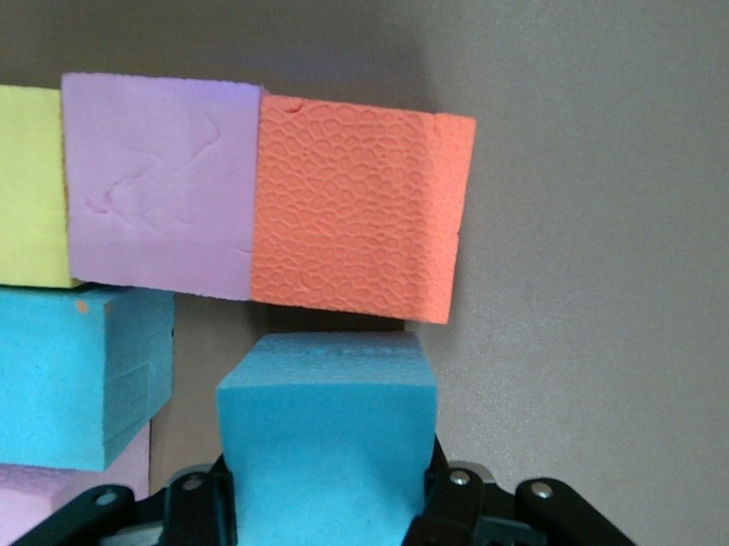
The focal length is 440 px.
**Question:** Reading the objects left to right like words in a sentence, does the cyan block at (327,414) come after or before the pale pink block at (163,148)?
**Answer:** after

**Question:** Looking from the camera, on which side of the cyan block at (327,414) would you fail to find the pale pink block at (163,148), right or left?
**Answer:** right

**Question:** Trimming the image upward from its lower edge, which of the orange block at (360,187) or the cyan block at (327,414) is the first to be trimmed off?
**Answer:** the cyan block

**Question:** If this image were a map with north pointing up, which of the orange block at (360,187) or the cyan block at (327,414) would lie further north?
**Answer:** the orange block

